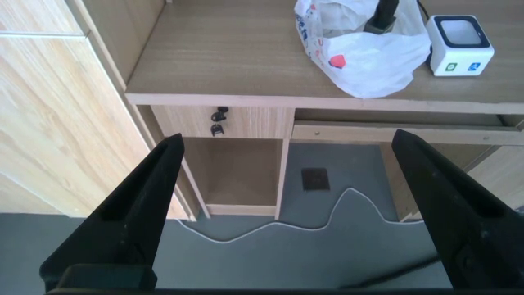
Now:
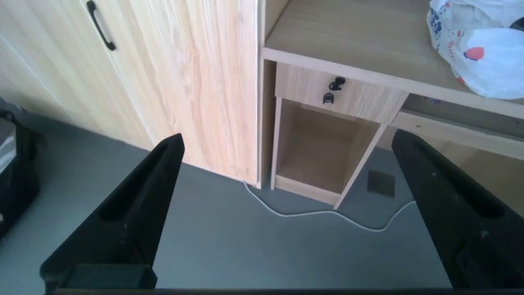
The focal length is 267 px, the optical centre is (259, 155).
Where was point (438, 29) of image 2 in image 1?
[305, 37]
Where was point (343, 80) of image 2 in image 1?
[226, 108]
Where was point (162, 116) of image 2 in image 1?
[51, 181]
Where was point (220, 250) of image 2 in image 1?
out of view
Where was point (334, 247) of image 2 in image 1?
[283, 259]
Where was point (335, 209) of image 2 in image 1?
[276, 219]
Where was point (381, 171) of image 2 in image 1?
[313, 167]
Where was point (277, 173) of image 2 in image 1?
[206, 202]
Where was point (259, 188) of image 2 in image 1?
[194, 220]
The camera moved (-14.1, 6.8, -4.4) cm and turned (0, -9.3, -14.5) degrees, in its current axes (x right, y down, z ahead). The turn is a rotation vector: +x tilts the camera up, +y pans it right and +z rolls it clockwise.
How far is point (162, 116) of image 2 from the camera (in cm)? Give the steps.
Match in image 1: (51, 181)
Lens distortion: small
With the camera's turn undone = (51, 181) rotated by (0, 9.3, 14.5) degrees = (113, 136)
Disparity in x = 113 − 162 = -49 px
Pixels from centre = 113 − 259 = -146 px
Depth = (focal length × move right − pixels from centre × move ahead) / disparity = (267 × (-14.1) − (-146) × (-4.4)) / (-49) = (-3764.7 − 642.4) / (-49) = -4407.1 / (-49) = 89.9 cm
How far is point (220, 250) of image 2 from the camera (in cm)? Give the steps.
Match in image 1: out of view, so can't triangulate
Depth by eye ≈ 100.6 cm
